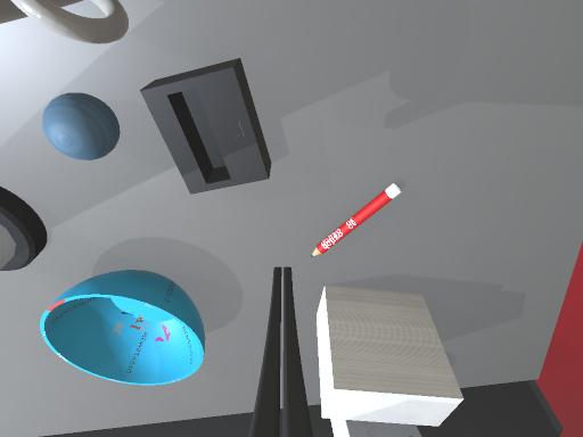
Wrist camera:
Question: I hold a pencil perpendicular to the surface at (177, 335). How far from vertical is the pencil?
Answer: approximately 51 deg

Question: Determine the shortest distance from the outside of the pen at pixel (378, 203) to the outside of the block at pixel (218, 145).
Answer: approximately 8.2 cm

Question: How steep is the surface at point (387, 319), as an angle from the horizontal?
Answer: approximately 90 deg

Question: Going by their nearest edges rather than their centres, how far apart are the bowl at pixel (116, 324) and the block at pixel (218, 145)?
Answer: approximately 9.7 cm

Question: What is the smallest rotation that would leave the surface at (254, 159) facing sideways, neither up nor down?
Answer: approximately 90 deg

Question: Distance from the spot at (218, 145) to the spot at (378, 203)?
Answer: approximately 13.2 cm

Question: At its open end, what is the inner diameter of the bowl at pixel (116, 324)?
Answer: approximately 13.8 cm

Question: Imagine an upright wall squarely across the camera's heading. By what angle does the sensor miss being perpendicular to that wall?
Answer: approximately 36 deg

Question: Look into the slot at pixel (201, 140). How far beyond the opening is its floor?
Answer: approximately 2.4 cm

